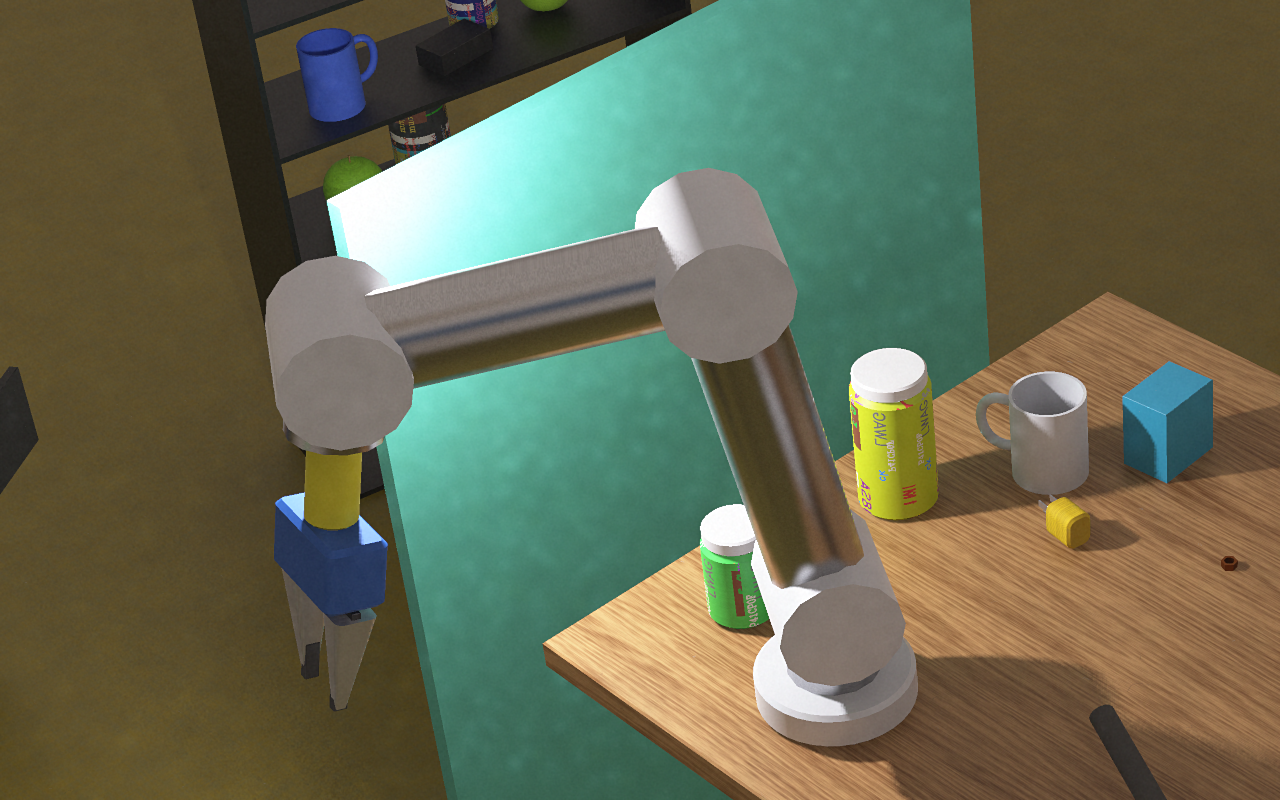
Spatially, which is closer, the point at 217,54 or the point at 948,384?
the point at 948,384

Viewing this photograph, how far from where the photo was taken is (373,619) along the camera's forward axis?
2445 millimetres

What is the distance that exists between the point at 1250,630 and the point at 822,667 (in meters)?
0.393

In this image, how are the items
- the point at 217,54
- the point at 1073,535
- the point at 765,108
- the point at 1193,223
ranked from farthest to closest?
the point at 1193,223
the point at 217,54
the point at 765,108
the point at 1073,535

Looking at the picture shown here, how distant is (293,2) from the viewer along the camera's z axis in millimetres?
3726

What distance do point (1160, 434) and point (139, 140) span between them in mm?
2569

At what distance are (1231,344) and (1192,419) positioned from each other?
1.393 metres

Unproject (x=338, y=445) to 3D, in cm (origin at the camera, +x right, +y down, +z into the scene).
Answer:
(-23.5, 3.5, 236.1)

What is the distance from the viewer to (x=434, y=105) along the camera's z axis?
3851 millimetres

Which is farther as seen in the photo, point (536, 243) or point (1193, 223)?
point (1193, 223)

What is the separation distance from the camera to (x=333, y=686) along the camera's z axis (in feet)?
8.141

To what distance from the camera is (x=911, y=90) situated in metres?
3.050

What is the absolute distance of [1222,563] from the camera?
106.34 inches

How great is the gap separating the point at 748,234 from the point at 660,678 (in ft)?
1.734

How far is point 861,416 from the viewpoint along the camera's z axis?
9.025 feet

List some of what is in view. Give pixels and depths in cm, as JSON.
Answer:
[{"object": "mug", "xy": [1043, 431], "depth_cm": 277.6}, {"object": "jar", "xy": [731, 569], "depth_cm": 266.3}]

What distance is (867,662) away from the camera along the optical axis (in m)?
2.533

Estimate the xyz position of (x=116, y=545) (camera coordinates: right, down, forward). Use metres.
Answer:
(-0.702, 0.195, 4.070)
